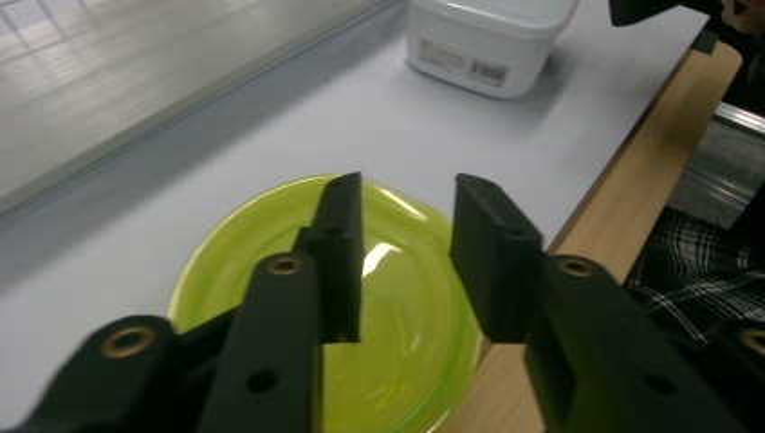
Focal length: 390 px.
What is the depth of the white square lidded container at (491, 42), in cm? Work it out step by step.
Real size ≈ 10.0 cm
Opposite edges: (408, 49), (549, 49)
Apparent size = 549 - 408 = 141 px
Distance from the camera = focal length × real size / apparent size = 390 × 10.0 / 141 = 27.7 cm
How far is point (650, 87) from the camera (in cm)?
33.0
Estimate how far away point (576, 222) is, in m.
0.249
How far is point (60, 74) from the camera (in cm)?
26.6
